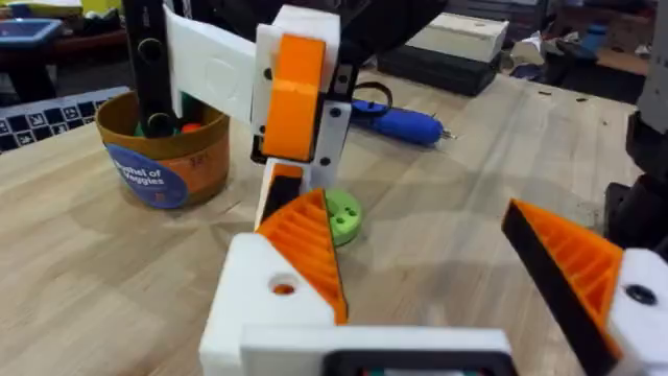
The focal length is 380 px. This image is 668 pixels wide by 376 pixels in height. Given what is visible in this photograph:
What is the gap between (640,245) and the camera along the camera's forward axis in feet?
1.360

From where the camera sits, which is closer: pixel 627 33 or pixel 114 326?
pixel 114 326

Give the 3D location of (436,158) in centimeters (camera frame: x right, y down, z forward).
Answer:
(15.6, -5.0, 56.2)

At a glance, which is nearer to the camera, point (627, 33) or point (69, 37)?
point (69, 37)

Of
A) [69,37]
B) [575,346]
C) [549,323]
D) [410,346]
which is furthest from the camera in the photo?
[69,37]

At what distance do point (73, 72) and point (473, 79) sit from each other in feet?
11.216

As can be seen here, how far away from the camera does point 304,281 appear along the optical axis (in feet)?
0.442

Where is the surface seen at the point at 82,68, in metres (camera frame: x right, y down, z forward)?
(-2.065, -1.027, 3.162)

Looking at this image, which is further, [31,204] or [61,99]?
[61,99]

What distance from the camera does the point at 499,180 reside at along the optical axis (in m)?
0.526

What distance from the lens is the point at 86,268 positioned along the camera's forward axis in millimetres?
357

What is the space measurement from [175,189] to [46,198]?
16.3 cm

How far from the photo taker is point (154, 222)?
0.415m

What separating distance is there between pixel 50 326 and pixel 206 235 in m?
0.148

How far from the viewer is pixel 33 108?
1274 millimetres

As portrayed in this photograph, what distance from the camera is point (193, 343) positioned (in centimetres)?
30.5

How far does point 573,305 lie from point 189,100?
435 mm

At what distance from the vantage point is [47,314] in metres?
0.316

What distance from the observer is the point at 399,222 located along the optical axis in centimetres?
44.0

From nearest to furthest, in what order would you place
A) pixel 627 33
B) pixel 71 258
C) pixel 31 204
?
pixel 71 258, pixel 31 204, pixel 627 33

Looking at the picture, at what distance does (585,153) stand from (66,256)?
71.6 centimetres

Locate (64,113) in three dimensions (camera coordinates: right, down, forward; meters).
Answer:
(-0.935, -0.275, 1.331)

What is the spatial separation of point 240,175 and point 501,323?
341 mm
